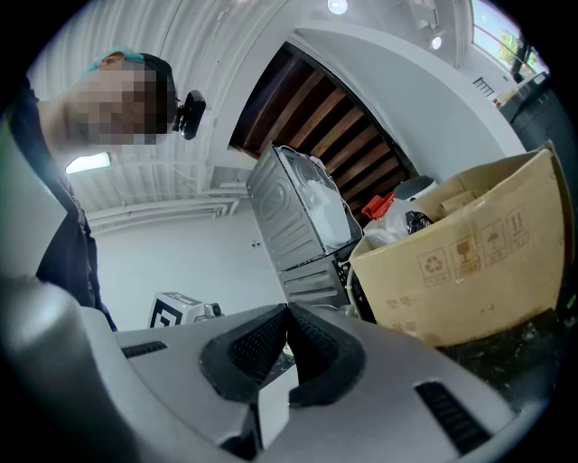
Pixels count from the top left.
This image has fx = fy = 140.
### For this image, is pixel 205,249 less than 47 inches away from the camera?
nope

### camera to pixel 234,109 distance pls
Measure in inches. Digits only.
39.2

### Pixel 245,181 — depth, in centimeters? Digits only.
213.9

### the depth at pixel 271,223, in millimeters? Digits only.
966

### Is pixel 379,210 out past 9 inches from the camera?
yep

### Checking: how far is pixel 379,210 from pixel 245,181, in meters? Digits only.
2.161

